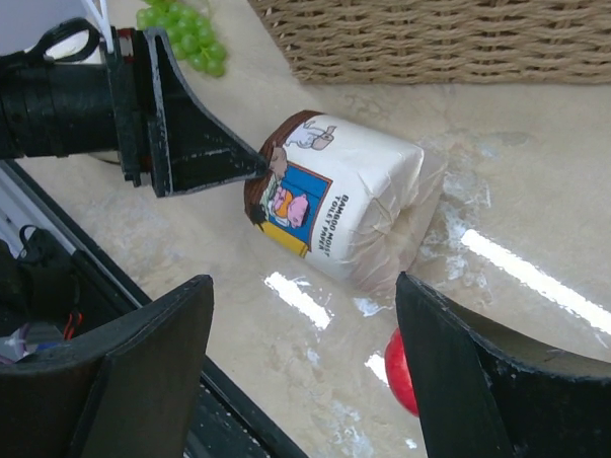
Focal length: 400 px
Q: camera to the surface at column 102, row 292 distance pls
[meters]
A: approx. 0.457 meters
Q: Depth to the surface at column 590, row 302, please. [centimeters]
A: approx. 29.6 centimeters
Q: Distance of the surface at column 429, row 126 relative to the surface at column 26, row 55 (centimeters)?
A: approx. 30.1 centimeters
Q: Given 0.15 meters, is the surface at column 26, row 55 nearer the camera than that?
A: no
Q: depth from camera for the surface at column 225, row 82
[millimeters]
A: approx. 449 millimeters
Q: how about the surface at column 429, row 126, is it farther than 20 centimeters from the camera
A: yes
